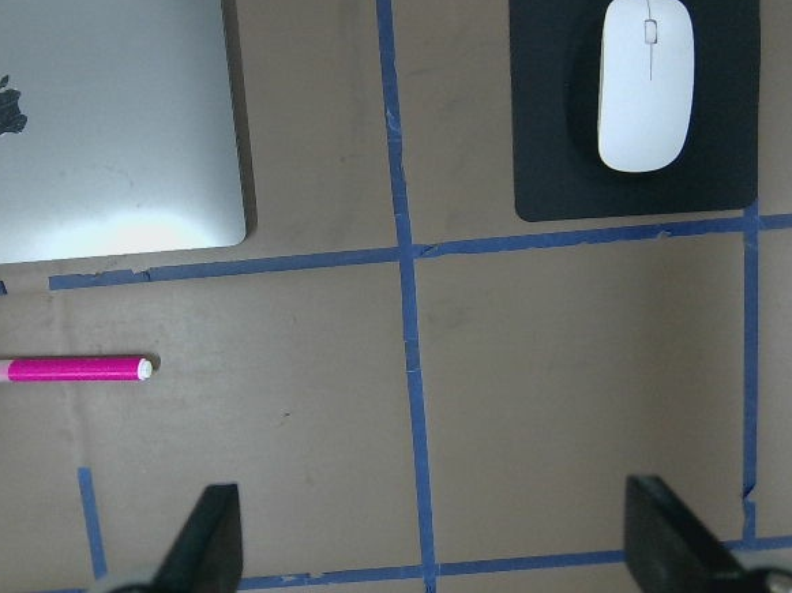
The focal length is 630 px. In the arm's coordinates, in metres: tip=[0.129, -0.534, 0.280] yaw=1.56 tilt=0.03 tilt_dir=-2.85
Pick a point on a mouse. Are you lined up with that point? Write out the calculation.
Mouse: at (646, 48)
Spot straight below the gripper: (404, 316)
Offset right in the image ~ 0.153 m
Offset up in the image ~ 0.173 m
Image right, in the arm's axes = (cos(yaw), sin(yaw)) = (cos(1.56), sin(1.56)) = (0.011, 1.000)
Image up, in the arm's axes = (-sin(yaw), cos(yaw)) = (-1.000, 0.011)
Move = offset right * image right + offset up * image up = 0.153 * (0.011, 1.000) + 0.173 * (-1.000, 0.011) = (-0.171, 0.155) m
Goal = tip + move = (0.129, -0.534) + (-0.171, 0.155) = (-0.042, -0.379) m
Distance to move = sqrt((-0.171)**2 + 0.155**2) = 0.231 m
Lined up (within 0.02 m)? 0.231 >= 0.02, so no
